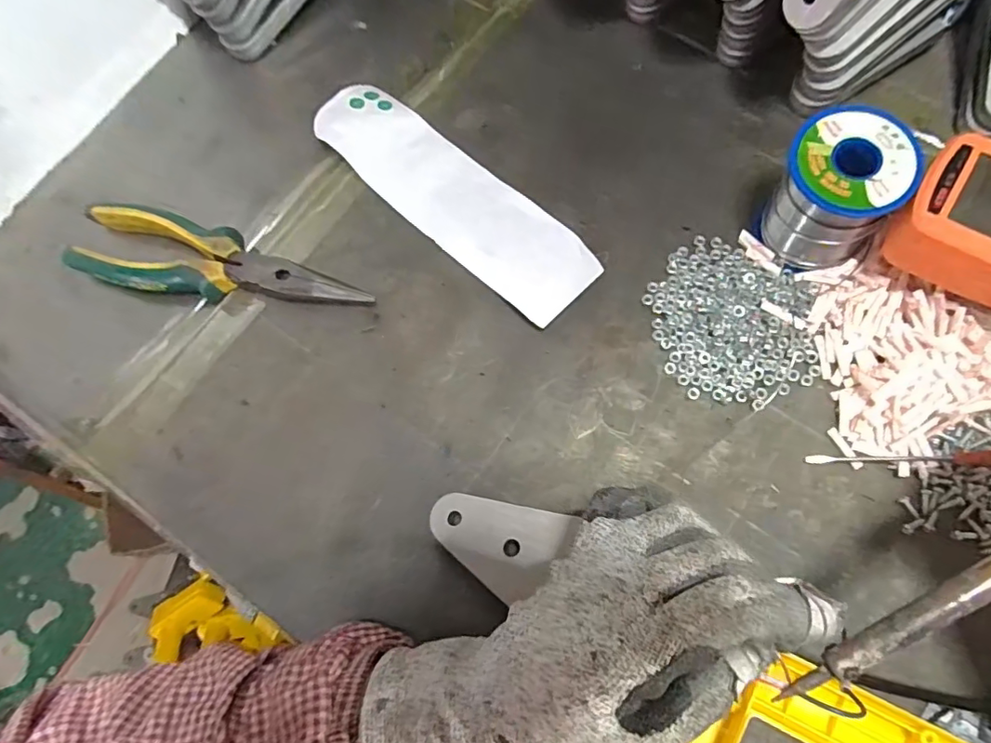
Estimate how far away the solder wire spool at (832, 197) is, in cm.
30.0
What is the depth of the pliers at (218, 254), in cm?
32.9
